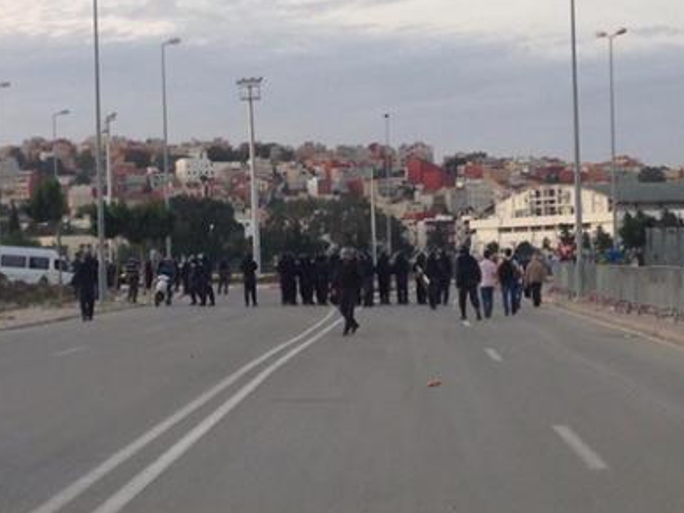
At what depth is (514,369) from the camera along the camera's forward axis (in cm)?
2057

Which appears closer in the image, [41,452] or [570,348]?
[41,452]

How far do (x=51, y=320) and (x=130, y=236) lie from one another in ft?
120

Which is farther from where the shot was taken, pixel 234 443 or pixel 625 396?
pixel 625 396

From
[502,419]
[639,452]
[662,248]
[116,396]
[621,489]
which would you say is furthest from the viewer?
[662,248]

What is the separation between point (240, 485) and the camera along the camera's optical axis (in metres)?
10.5

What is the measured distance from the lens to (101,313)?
149 feet

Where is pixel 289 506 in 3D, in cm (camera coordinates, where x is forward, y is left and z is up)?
(962, 35, -164)

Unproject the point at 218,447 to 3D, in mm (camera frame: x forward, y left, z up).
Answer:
(12581, 1054, -1634)

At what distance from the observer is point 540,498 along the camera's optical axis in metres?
9.88

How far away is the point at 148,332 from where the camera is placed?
103ft

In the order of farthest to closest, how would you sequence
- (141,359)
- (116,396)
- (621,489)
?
(141,359) → (116,396) → (621,489)

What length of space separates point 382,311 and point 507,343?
1440 cm

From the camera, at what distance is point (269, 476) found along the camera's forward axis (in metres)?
10.9

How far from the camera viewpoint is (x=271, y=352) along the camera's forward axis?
24154 mm

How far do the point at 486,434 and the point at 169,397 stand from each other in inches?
194

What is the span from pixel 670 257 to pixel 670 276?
2463 millimetres

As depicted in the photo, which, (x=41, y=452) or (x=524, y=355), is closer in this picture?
(x=41, y=452)

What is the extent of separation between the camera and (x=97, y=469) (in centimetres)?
1134

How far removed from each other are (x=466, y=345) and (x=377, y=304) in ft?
67.6

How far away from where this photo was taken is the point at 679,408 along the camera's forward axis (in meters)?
15.4

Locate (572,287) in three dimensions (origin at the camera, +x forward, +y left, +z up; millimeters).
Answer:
(48366, -7615, -1018)

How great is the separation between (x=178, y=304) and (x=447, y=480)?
41.8 m
